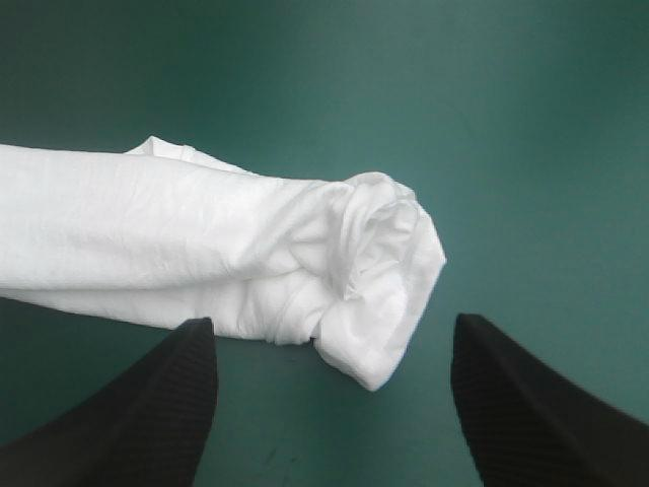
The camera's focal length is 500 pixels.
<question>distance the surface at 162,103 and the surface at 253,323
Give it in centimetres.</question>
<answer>17cm</answer>
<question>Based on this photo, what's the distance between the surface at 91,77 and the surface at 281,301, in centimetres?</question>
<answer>22cm</answer>
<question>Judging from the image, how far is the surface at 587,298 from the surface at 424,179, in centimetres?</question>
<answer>13cm</answer>
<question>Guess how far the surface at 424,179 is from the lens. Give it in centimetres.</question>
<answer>34cm</answer>
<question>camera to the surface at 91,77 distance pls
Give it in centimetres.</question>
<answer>36cm</answer>
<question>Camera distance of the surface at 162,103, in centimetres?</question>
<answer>35cm</answer>
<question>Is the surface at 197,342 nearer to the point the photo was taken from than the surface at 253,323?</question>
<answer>yes</answer>
